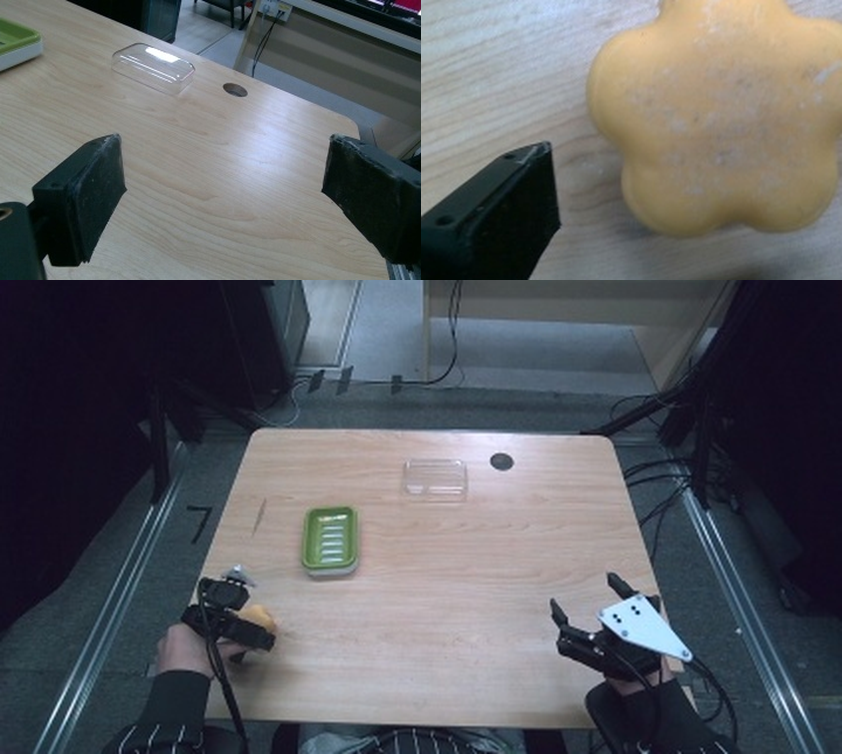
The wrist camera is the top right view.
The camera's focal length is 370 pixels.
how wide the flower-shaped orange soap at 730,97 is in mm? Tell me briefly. I'd estimate 58 mm.
